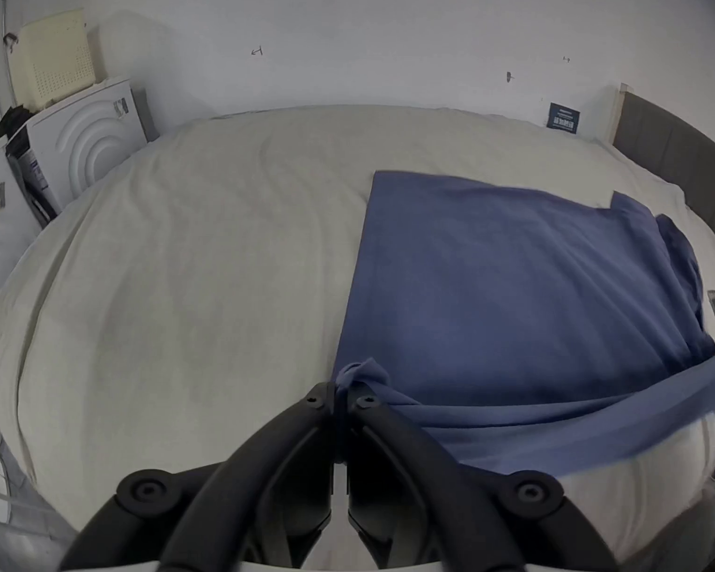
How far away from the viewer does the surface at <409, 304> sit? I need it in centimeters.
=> 23.6 centimeters
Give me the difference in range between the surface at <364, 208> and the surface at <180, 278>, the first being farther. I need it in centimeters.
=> 7.3 centimeters
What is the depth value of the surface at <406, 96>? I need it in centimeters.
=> 83.1 centimeters
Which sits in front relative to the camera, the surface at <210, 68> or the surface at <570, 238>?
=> The surface at <570, 238>
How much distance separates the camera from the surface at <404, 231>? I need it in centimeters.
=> 30.0 centimeters
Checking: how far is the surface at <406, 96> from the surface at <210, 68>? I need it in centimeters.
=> 82.2 centimeters
